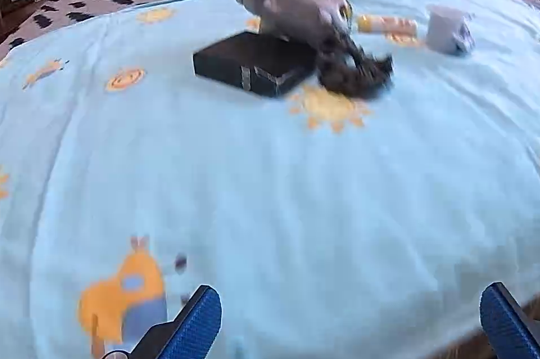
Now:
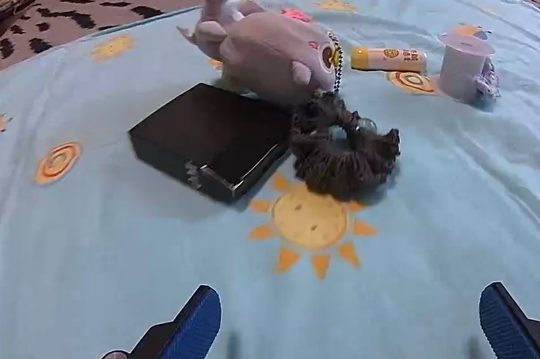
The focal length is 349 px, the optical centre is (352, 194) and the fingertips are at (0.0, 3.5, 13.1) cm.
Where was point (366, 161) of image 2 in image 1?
[369, 72]
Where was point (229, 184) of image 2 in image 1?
[275, 79]
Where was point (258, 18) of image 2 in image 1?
out of view
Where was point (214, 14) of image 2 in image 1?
out of view
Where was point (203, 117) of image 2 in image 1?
[250, 48]
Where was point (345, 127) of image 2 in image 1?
[354, 57]
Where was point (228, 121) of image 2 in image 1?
[269, 50]
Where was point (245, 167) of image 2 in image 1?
[284, 72]
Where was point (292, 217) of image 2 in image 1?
[317, 104]
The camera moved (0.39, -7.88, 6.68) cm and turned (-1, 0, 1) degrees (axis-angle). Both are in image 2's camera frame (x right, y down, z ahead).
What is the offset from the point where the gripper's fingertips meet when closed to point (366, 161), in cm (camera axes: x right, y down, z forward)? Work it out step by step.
Same point in image 1: (369, 72)
Lens distortion: small
Without the rotation = (369, 72) rotated by (1, 0, -1) degrees = (367, 65)
Disparity in y = 65 − 161 = -96 px
Pixels from centre = 65 − 194 = -129 px
Depth = (focal length × move down − pixels from centre × move ahead) ÷ disparity = (349 × (-7.88) − (-129) × 6.68) ÷ (-96) = (-2750.12 − (-861.72)) ÷ (-96) = -1888.4 ÷ (-96) = 19.7 cm
Right of the camera = (x − centre x) × depth ÷ focal length = (366 − 352) × 19.7 ÷ 349 = 0.8 cm
Down from the camera = (y − centre y) × depth ÷ focal length = (161 − 194) × 19.7 ÷ 349 = -1.9 cm
From the fingertips = (right, down, depth) − fingertips = (0.8, -1.9, 19.7) − (0.0, 3.5, 13.1) = (0.8, -5.4, 6.6) cm
Is that point where the fingertips would close? no
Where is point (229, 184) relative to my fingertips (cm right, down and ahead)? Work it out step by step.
Same point in image 1: (275, 79)
Lens distortion: too large to triangulate
Depth ≈ 16.6 cm
Right of the camera ≈ -6.1 cm
Down from the camera ≈ -0.5 cm
From the fingertips = (right, down, depth) − fingertips = (-6.1, -0.5, 16.6) − (0.0, 3.5, 13.1) = (-6.1, -4.0, 3.5) cm
Is that point where the fingertips would close? no
